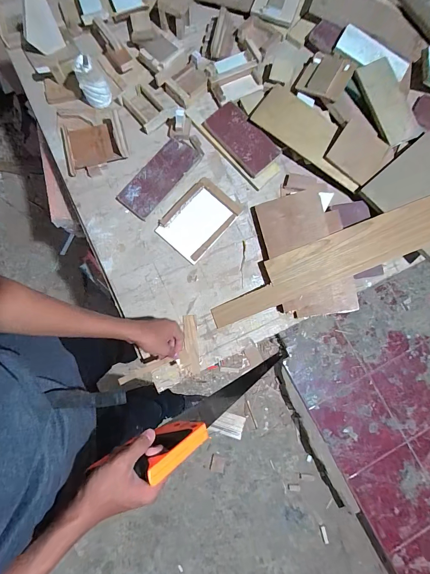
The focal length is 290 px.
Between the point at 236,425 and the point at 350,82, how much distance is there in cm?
130.3

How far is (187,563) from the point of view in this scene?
4.007 ft

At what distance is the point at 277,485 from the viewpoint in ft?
4.225

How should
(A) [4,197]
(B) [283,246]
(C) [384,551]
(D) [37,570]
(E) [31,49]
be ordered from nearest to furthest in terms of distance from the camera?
(D) [37,570] < (B) [283,246] < (E) [31,49] < (C) [384,551] < (A) [4,197]

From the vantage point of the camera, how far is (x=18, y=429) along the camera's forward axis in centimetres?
31.3

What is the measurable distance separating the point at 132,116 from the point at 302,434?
1.328 metres

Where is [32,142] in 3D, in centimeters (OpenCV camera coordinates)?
(-96.8, -76.6, 155.6)

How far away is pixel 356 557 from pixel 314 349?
0.880 metres

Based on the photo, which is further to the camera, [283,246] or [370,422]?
[370,422]

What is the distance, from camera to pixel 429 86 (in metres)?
0.776

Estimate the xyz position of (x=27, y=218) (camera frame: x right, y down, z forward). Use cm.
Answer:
(-101.6, -36.9, 158.6)

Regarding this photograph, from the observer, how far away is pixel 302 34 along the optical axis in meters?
0.794

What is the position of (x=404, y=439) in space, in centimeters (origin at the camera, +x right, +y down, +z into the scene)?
(78.8, 63.3, 122.1)

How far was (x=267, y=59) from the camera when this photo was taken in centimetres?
78.1

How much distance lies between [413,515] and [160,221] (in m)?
1.500

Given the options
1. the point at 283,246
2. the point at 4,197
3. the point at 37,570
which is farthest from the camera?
the point at 4,197

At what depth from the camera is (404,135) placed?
2.425 ft

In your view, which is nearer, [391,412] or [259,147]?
[259,147]

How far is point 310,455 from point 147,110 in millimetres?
1433

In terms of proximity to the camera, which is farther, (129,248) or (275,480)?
(275,480)

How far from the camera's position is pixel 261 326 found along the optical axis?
704 millimetres

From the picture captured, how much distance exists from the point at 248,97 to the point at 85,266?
659mm

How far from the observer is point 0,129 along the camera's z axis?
156.8 cm
